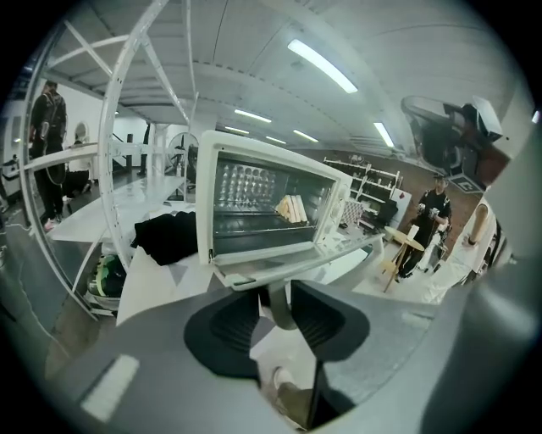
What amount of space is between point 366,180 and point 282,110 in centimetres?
344.7

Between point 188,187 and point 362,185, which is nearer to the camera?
point 188,187

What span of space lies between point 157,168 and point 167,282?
226.1 centimetres

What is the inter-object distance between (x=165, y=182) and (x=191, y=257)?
1.62 metres

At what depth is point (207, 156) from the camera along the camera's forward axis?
163 mm

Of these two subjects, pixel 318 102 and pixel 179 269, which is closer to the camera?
pixel 179 269

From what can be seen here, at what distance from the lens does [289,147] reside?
5166 mm

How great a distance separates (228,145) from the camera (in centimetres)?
16.7

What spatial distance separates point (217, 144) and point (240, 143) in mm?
35

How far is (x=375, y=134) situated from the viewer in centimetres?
271.7

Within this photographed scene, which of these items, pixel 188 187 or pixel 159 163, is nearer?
pixel 159 163

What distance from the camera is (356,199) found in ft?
12.42

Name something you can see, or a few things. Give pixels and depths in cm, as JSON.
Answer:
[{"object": "grey door handle", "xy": [277, 306], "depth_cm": 9.3}]

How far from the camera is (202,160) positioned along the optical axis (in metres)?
0.16

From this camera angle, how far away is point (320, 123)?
11.306ft

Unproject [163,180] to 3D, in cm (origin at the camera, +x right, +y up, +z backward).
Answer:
(-141.3, 48.2, -134.8)

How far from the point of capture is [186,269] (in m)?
0.24

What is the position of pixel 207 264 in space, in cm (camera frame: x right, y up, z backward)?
(-13.6, -9.9, -24.4)
